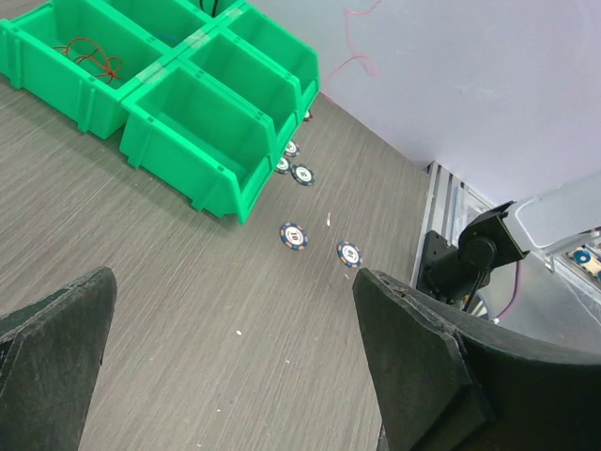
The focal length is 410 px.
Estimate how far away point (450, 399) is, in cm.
8.3
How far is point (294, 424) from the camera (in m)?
0.403
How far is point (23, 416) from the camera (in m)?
0.084
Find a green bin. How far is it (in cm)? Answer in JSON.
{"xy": [224, 147], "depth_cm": 54.9}
